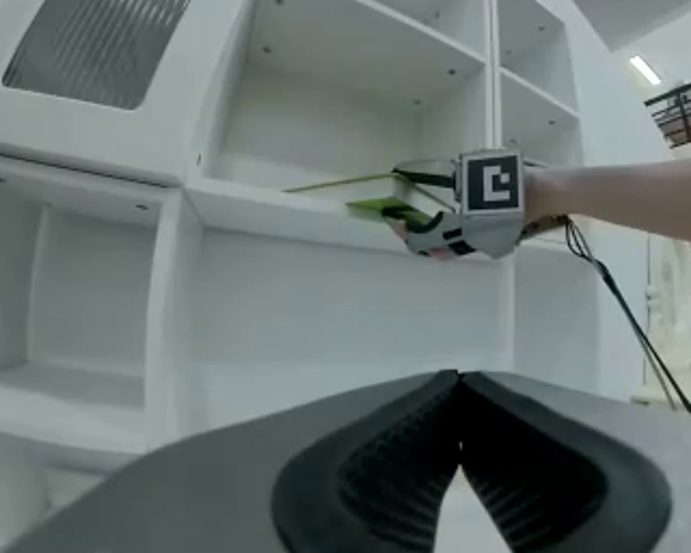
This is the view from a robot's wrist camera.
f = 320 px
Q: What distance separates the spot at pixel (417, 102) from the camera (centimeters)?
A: 60.8 cm
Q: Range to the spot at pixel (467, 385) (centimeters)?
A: 10.0 cm
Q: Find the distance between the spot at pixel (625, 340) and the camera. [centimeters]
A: 90.2 cm
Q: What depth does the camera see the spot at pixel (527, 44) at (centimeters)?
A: 64.0 cm
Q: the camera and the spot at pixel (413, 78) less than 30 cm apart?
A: no
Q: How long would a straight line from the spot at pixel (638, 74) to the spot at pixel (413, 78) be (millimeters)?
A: 5596 mm
